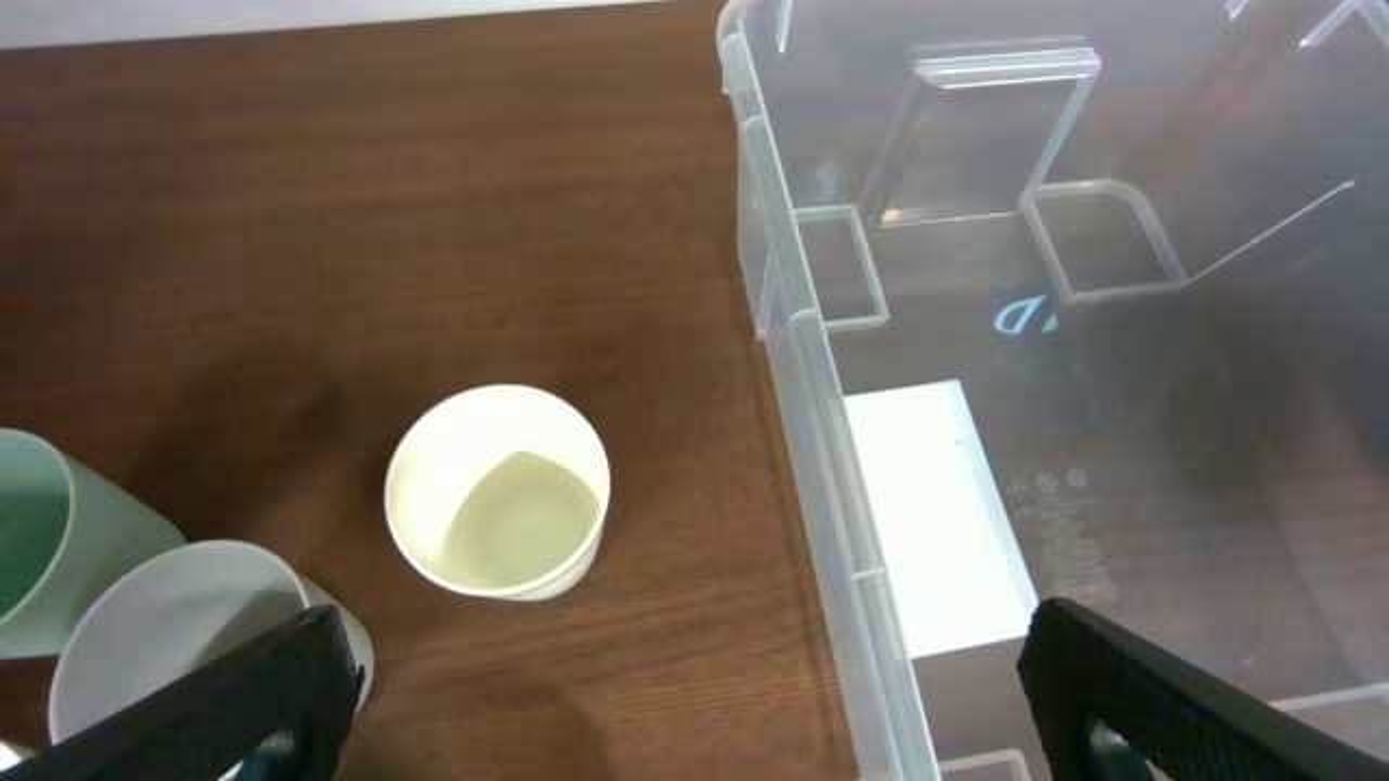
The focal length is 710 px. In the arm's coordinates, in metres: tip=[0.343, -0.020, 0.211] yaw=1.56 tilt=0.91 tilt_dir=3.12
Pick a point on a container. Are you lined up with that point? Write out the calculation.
Container: pixel (1064, 183)
Where the gripper would land if lowered vertically: (682, 706)
Offset right in the image ≈ 0.216 m
Offset up in the image ≈ 0.277 m
Image right, in the arm's axes = (cos(yaw), sin(yaw)) = (cos(1.56), sin(1.56)) = (0.011, 1.000)
Image up, in the arm's axes = (-sin(yaw), cos(yaw)) = (-1.000, 0.011)
Move = offset right × image right + offset up × image up = 0.216 × (0.011, 1.000) + 0.277 × (-1.000, 0.011) = (-0.275, 0.219) m
Goal = tip + move = (0.343, -0.020) + (-0.275, 0.219) = (0.068, 0.199) m
Length of the move = √((-0.275)² + 0.219²) = 0.352 m
Lined up (within 0.02 m)? 0.352 ≥ 0.02, so no
